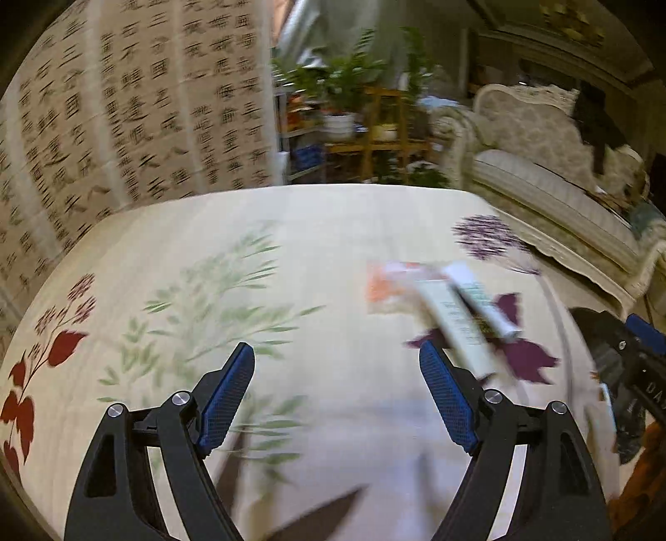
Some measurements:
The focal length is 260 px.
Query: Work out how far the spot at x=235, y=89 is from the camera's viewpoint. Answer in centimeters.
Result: 66.7 cm.
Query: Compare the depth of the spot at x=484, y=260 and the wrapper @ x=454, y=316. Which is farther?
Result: The spot at x=484, y=260.
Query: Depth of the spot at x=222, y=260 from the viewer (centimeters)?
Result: 25.0 cm.
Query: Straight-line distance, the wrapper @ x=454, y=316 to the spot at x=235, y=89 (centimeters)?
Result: 96.4 cm.
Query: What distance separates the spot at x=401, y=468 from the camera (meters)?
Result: 0.114 m.
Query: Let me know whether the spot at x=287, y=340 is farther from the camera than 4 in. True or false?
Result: True.
